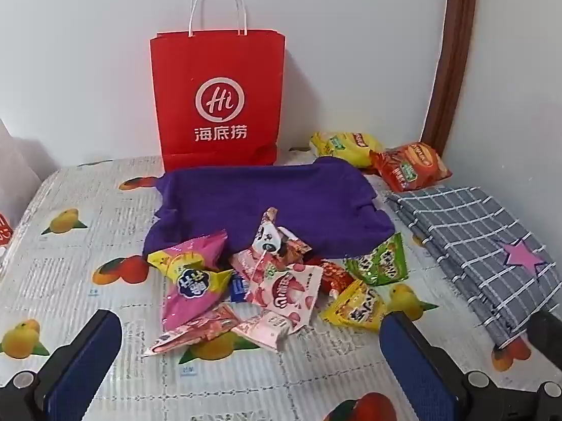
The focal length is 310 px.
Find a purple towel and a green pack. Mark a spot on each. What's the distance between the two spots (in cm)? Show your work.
Purple towel: at (322, 200), depth ~ 53.3 cm
Green pack: at (384, 266), depth ~ 37.1 cm
Gap across the image ~ 10.6 cm
Depth gap = 53.3 - 37.1 = 16.2 cm
Total distance = sqrt(gap across the image**2 + depth gap**2) = sqrt(10.6**2 + 16.2**2) = 19.4 cm
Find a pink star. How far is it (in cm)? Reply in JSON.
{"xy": [516, 255], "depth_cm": 38.5}
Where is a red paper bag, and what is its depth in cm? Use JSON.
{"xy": [218, 82], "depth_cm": 48.5}
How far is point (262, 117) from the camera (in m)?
0.544
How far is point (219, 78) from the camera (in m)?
0.482
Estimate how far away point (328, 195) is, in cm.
54.6
